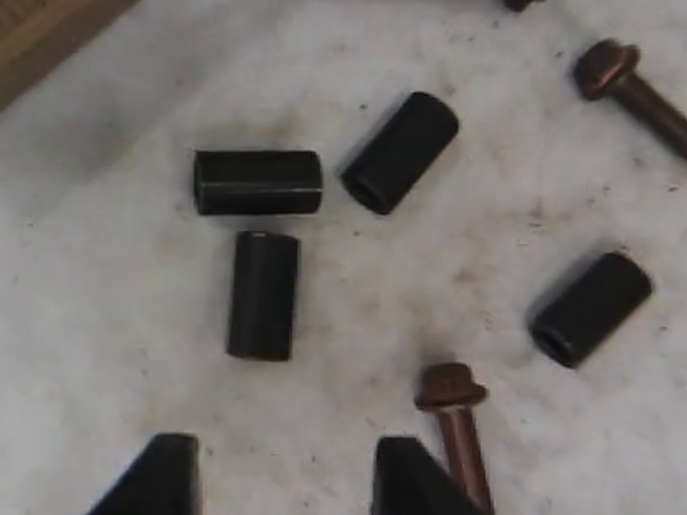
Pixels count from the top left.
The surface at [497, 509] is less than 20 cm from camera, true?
Nope.
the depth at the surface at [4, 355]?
21.4 cm.
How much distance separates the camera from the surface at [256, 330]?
21.8 cm.
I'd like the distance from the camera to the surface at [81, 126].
22.3 cm.
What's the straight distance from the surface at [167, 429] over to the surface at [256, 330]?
3.9 cm.
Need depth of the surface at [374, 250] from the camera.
24.4 cm.
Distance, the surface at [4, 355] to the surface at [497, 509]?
15.0 cm.
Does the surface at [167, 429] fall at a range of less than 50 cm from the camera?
Yep.
